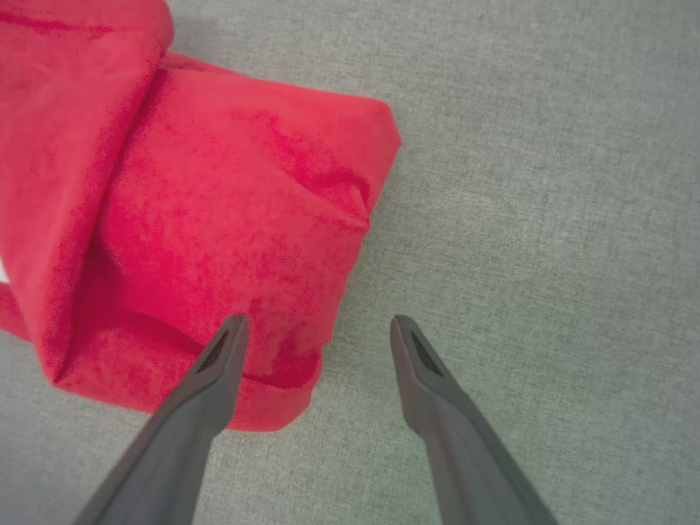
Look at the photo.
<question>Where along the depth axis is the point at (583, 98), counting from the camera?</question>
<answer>17 cm</answer>
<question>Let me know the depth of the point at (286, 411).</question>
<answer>13 cm</answer>
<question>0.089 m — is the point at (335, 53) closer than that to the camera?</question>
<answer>no</answer>
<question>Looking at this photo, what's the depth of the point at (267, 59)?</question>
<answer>17 cm</answer>
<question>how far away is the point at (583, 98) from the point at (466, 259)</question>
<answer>9 cm</answer>
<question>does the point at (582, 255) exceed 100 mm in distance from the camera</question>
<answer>yes</answer>
